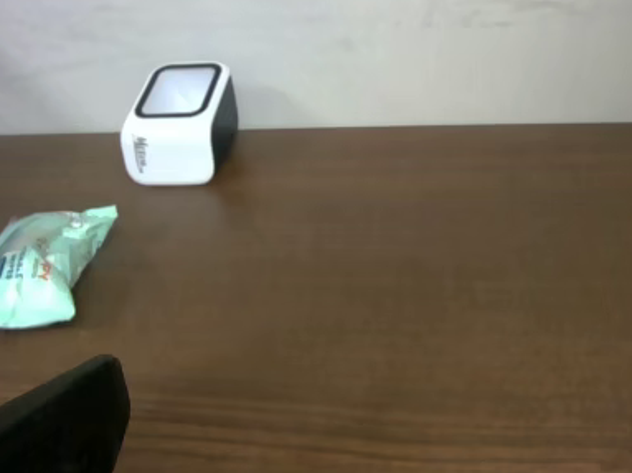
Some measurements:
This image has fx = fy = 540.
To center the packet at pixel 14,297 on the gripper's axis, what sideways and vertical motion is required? 241 mm left; 134 mm down
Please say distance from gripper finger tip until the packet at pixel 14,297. 347 mm
